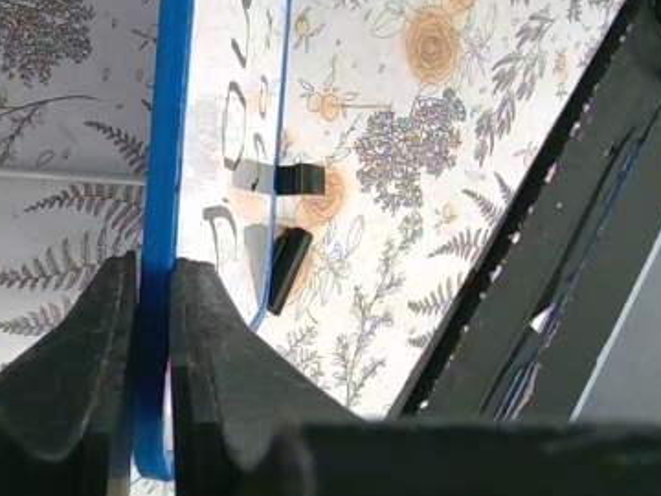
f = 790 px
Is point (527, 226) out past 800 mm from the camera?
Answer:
no
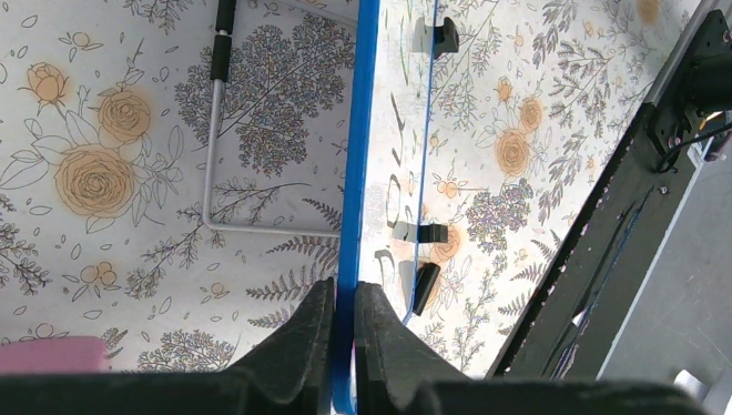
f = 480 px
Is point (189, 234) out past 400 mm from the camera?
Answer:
no
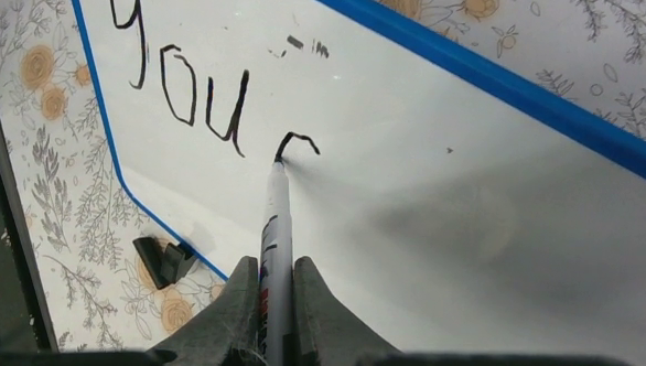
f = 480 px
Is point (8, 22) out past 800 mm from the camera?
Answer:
no
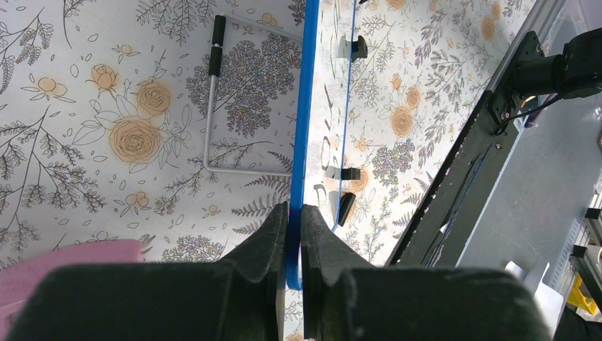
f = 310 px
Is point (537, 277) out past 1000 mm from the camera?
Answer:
no
